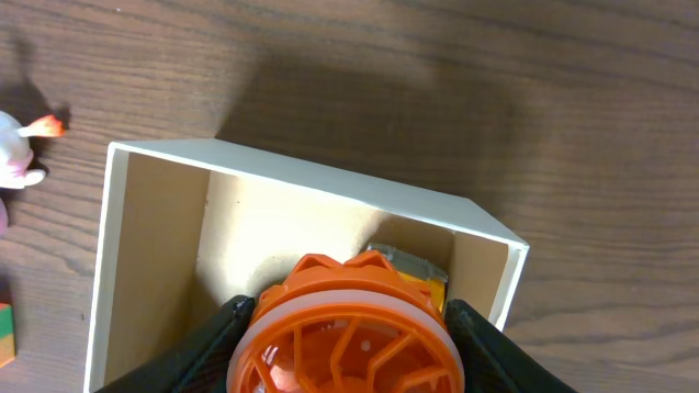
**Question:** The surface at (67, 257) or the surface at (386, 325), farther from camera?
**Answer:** The surface at (67, 257).

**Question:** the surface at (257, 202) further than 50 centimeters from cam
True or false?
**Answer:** False.

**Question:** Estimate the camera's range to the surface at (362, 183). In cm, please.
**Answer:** About 20.2 centimeters.

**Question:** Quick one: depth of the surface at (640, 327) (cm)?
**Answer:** About 25.5 centimeters.

